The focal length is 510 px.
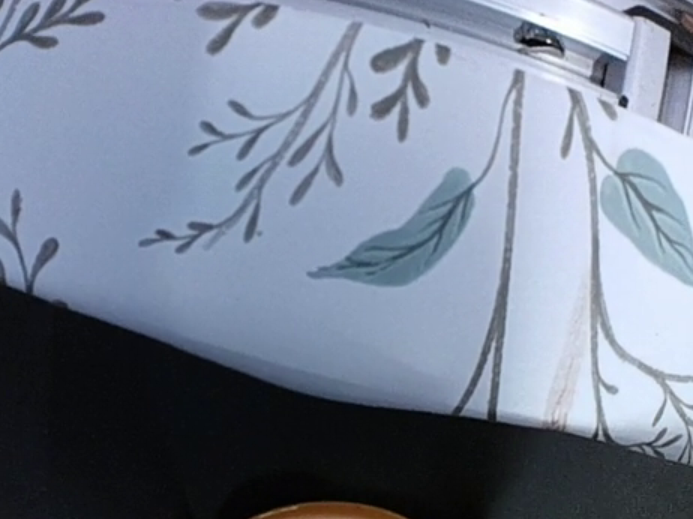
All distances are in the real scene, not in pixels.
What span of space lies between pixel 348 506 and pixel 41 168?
78 millimetres

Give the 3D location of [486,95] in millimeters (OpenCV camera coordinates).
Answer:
(22, -25, 74)

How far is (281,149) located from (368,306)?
0.027 m

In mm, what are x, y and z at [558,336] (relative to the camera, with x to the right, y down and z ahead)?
(37, 13, 82)

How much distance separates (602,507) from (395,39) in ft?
0.320

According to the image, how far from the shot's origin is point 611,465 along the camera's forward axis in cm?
8.7

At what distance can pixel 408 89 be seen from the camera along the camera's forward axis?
0.241 feet

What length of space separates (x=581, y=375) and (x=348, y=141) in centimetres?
5.7

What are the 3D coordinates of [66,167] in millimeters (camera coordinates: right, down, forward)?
(-44, -15, 73)

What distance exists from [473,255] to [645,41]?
64mm

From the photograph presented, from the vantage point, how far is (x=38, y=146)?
2.82 inches

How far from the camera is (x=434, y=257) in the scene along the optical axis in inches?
3.09

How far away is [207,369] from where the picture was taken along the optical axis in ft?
0.260

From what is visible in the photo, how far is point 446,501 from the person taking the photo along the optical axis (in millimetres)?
87

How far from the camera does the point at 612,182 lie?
0.078 m

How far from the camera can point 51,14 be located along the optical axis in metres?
0.068

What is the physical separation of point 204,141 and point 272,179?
1.2 centimetres

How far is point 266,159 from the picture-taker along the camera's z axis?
74 millimetres
